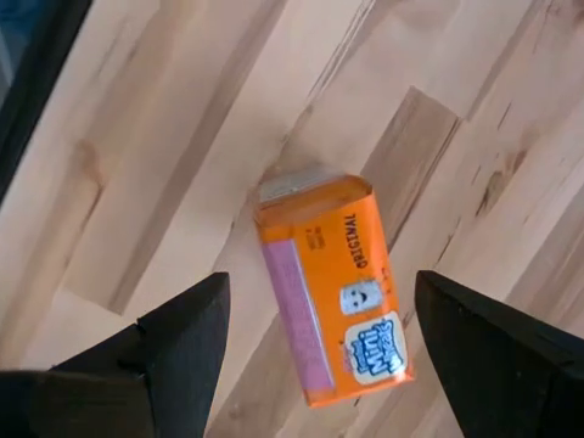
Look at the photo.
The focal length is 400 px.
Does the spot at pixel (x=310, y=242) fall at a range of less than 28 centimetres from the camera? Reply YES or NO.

YES

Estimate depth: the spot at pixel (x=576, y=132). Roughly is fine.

About 25 centimetres

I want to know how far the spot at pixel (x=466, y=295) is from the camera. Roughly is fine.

About 9 centimetres

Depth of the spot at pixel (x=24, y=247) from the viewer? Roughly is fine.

About 24 centimetres

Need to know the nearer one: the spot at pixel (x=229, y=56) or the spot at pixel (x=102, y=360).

The spot at pixel (x=102, y=360)

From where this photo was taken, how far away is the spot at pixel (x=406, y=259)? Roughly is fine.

About 26 centimetres

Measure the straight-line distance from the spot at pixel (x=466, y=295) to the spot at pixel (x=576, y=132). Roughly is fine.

About 23 centimetres

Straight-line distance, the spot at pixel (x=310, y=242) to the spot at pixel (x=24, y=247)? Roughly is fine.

About 21 centimetres

